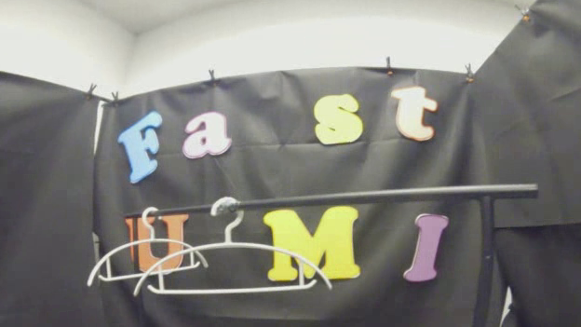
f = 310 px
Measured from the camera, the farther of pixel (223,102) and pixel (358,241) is pixel (223,102).
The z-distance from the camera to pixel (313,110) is 119.7 centimeters.
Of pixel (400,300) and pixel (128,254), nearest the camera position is pixel (400,300).
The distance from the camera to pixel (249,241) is 104.3 centimeters.
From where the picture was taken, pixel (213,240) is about 106.3 centimeters away.
